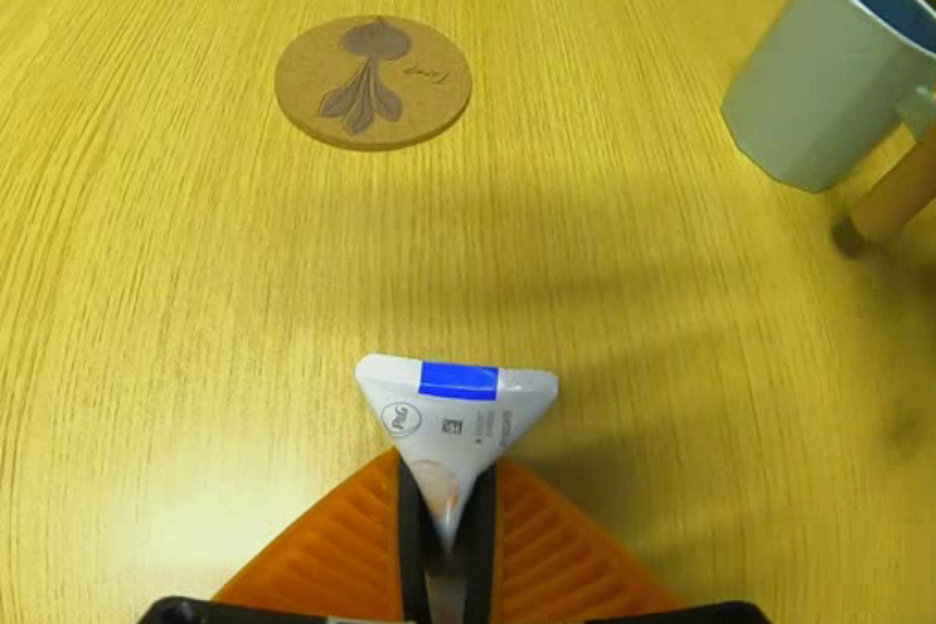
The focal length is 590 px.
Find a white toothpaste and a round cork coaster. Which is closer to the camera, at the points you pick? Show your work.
White toothpaste: at (455, 411), depth ≈ 11.9 cm
Round cork coaster: at (374, 83), depth ≈ 22.2 cm
Comparison: 11.9 < 22.2
Answer: white toothpaste
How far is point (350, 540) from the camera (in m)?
0.100
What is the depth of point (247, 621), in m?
0.067
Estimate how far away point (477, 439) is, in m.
0.117
